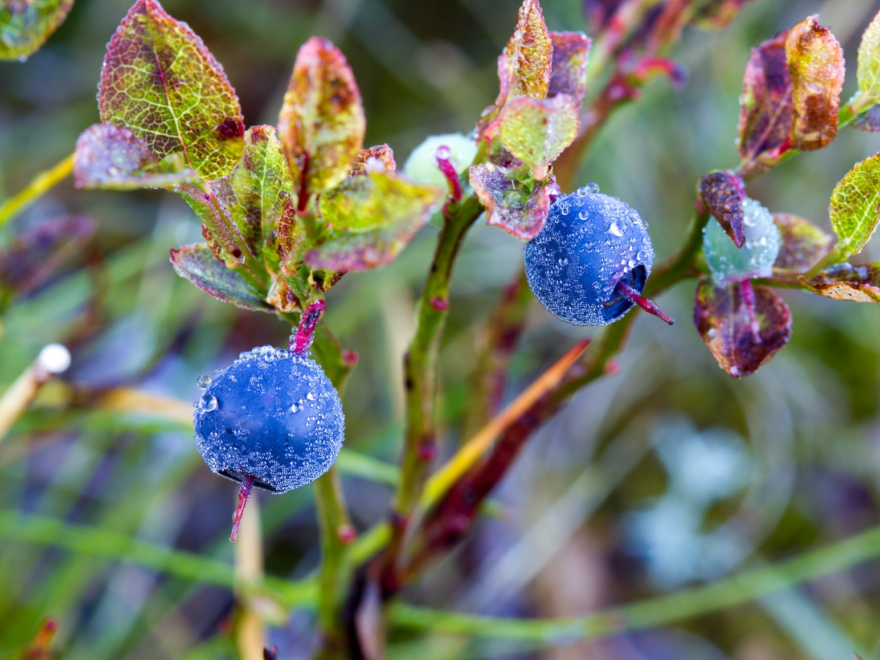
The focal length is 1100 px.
* **width of the cluster of leaves seen at (254,171):** 2cm
